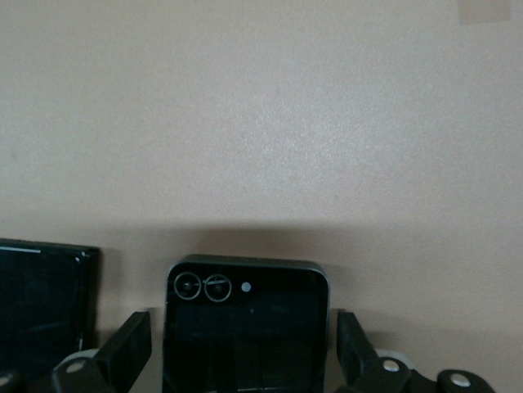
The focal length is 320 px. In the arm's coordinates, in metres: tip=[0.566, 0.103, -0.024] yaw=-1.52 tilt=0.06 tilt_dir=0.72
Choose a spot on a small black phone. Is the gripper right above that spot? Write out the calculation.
Small black phone: at (246, 328)
Going straight down, the gripper lands at: (244, 320)
Gap right in the picture: about 0.003 m
Gap up in the picture: about 0.007 m (measured parallel to the ground, though from here the point appears below the landing spot)
Picture right, in the arm's axes = (cos(yaw), sin(yaw)) = (cos(-1.52), sin(-1.52)) = (0.051, -0.999)
Picture up, in the arm's axes = (-sin(yaw), cos(yaw)) = (0.999, 0.051)
Move = gap right * picture right + gap up * picture up = 0.003 * (0.051, -0.999) + 0.007 * (0.999, 0.051) = (0.007, -0.003) m
Target = tip + move = (0.566, 0.103) + (0.007, -0.003) = (0.573, 0.100) m
Distance to move = sqrt(0.007^2 + (-0.003)^2) = 0.008 m
Lined up (within 0.02 m)? 0.008 < 0.02, so yes
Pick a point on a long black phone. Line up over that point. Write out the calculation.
Long black phone: at (45, 308)
Going straight down, the gripper lands at: (244, 320)
Gap right in the picture: about -0.087 m
Gap up in the picture: about 0.015 m
Picture right, in the arm's axes = (cos(yaw), sin(yaw)) = (cos(-1.52), sin(-1.52)) = (0.051, -0.999)
Picture up, in the arm's axes = (-sin(yaw), cos(yaw)) = (0.999, 0.051)
Move = gap right * picture right + gap up * picture up = -0.087 * (0.051, -0.999) + 0.015 * (0.999, 0.051) = (0.011, 0.088) m
Target = tip + move = (0.566, 0.103) + (0.011, 0.088) = (0.577, 0.191) m
Distance to move = sqrt(0.011^2 + 0.088^2) = 0.089 m
Lined up to begin with (within 0.02 m)? 0.089 >= 0.02, so no
